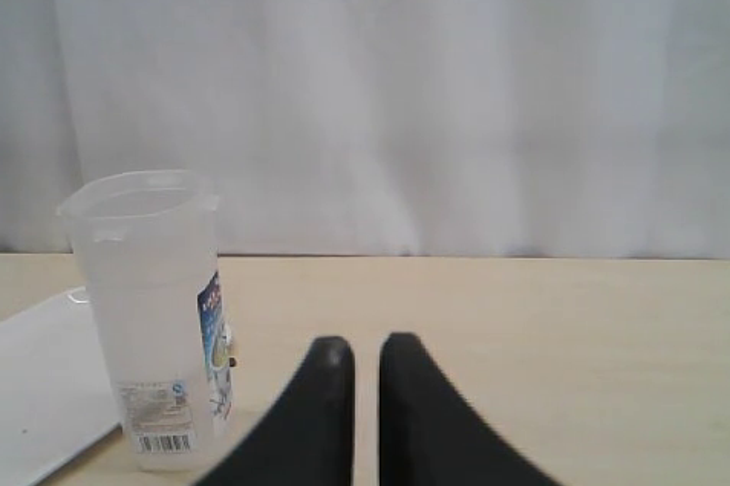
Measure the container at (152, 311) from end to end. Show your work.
Real span ≈ 17.4 cm
Endpoints: (129, 173), (212, 456)
Span in pixels = √((212 − 129)² + (456 − 173)²) = 295 px
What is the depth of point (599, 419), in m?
0.470
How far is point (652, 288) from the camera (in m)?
0.616
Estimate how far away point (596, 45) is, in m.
0.619
